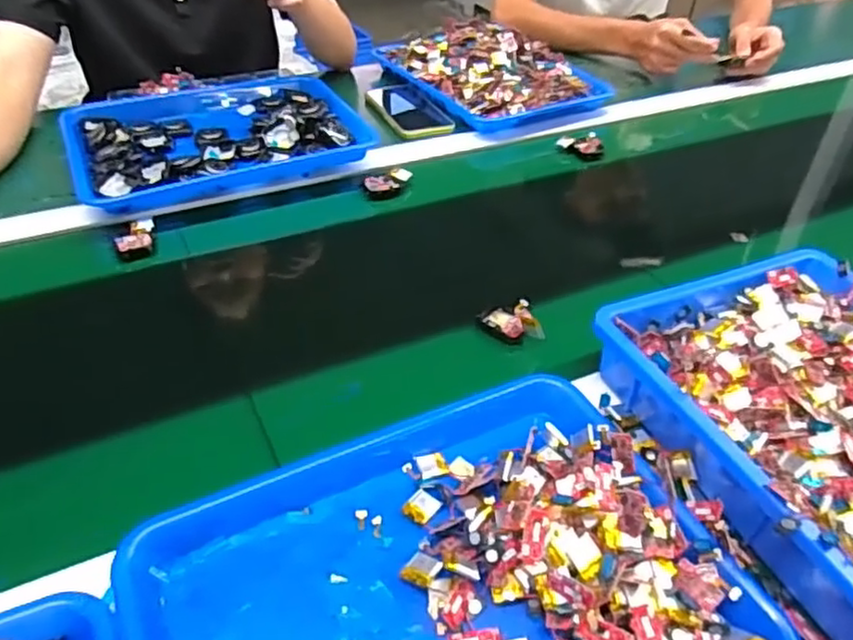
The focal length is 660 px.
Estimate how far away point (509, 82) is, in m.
0.958
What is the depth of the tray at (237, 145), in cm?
81.8
